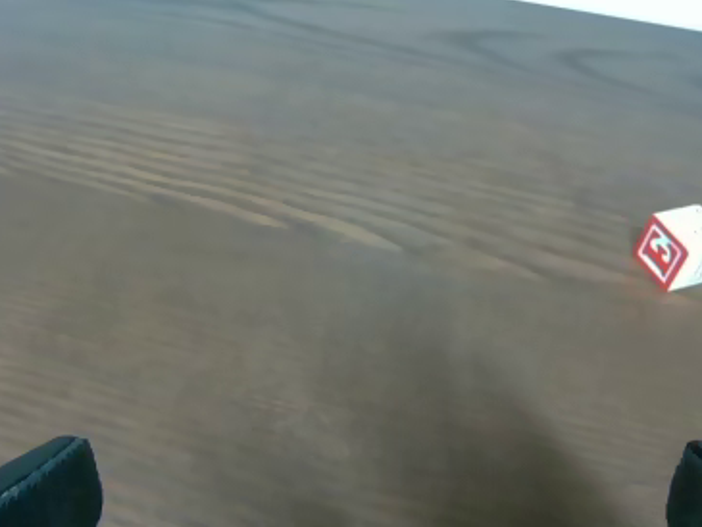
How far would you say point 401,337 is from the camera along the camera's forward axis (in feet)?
0.937

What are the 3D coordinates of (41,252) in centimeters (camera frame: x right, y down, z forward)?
(-15.1, -0.5, 31.1)

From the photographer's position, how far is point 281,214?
339 mm

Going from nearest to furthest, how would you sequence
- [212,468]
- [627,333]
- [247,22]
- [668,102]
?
[212,468] → [627,333] → [668,102] → [247,22]

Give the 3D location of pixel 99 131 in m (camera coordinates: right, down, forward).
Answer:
(-0.152, -0.080, 0.383)

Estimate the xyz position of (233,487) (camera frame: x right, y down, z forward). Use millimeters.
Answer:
(-43, 83, 235)

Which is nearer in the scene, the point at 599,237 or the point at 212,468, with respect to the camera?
the point at 212,468

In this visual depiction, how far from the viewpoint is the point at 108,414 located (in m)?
0.253

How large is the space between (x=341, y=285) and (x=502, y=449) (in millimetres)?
107

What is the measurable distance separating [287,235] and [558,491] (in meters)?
0.177

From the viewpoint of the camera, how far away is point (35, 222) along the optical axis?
0.326 metres

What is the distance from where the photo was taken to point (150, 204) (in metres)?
0.340

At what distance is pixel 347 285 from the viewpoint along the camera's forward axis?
1.003 ft

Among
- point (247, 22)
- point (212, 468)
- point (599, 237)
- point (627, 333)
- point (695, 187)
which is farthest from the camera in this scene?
point (247, 22)

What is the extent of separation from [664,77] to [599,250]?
221 mm

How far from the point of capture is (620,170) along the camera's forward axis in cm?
38.2

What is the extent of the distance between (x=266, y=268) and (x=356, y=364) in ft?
0.233

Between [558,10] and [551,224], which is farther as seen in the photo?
[558,10]

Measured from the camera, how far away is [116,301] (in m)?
0.293

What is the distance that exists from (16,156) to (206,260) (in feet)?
0.465

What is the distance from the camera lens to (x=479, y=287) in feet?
1.012

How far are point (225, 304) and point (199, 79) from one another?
0.664 ft

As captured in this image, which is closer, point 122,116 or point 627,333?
point 627,333
